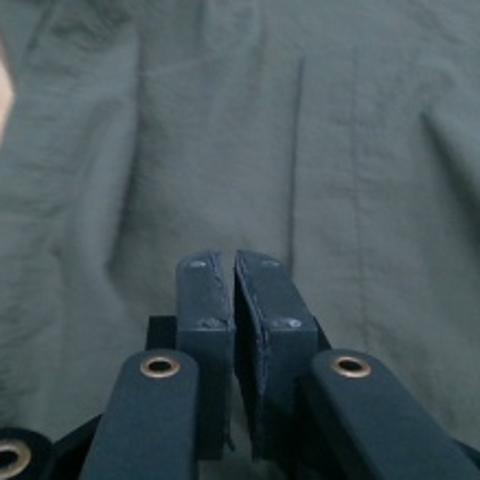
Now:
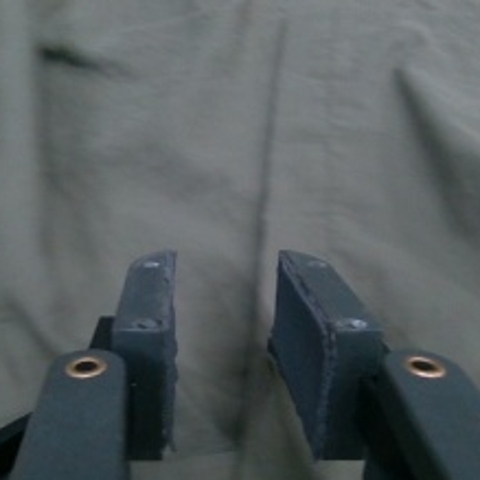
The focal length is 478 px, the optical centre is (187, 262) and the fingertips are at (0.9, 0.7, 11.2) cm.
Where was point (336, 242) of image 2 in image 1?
[370, 312]
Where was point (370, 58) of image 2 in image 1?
[395, 101]
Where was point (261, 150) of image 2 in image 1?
[285, 206]
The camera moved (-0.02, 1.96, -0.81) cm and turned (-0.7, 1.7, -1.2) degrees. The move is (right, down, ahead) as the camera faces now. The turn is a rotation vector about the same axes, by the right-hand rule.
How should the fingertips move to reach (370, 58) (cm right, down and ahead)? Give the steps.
Match in image 1: (395, 101)
Lens distortion: small
With the camera's turn undone = (395, 101) rotated by (0.7, -1.7, 1.2) degrees = (382, 101)
Disparity in y = 101 - 58 = 43 px
Pixels from centre = 101 - 262 = -161 px
Depth = (focal length * move down - pixels from centre * move ahead) / disparity = (478 * 1.96 - (-161) * (-0.81)) / 43 = (936.88 - 130.41) / 43 = 806.47 / 43 = 18.8 cm
Right of the camera = (x - centre x) * depth / focal length = (370 - 187) * 18.8 / 478 = 7.2 cm
Down from the camera = (y - centre y) * depth / focal length = (58 - 262) * 18.8 / 478 = -8.0 cm
From the fingertips = (right, down, depth) - fingertips = (7.2, -8.0, 18.8) - (0.9, 0.7, 11.2) = (6.3, -8.7, 7.6) cm
If I closed now, would that point be between the fingertips? no
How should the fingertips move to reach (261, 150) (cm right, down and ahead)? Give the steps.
Match in image 1: (285, 206)
Lens distortion: small
With the camera's turn undone = (285, 206) rotated by (0.7, -1.7, 1.2) degrees = (272, 202)
Disparity in y = 202 - 150 = 52 px
Pixels from centre = 202 - 262 = -60 px
Depth = (focal length * move down - pixels from centre * move ahead) / disparity = (478 * 1.96 - (-60) * (-0.81)) / 52 = (936.88 - 48.6) / 52 = 888.28 / 52 = 17.1 cm
Right of the camera = (x - centre x) * depth / focal length = (261 - 187) * 17.1 / 478 = 2.6 cm
Down from the camera = (y - centre y) * depth / focal length = (150 - 262) * 17.1 / 478 = -4.0 cm
From the fingertips = (right, down, depth) - fingertips = (2.6, -4.0, 17.1) - (0.9, 0.7, 11.2) = (1.7, -4.7, 5.9) cm
If I closed now, would that point be between the fingertips? no
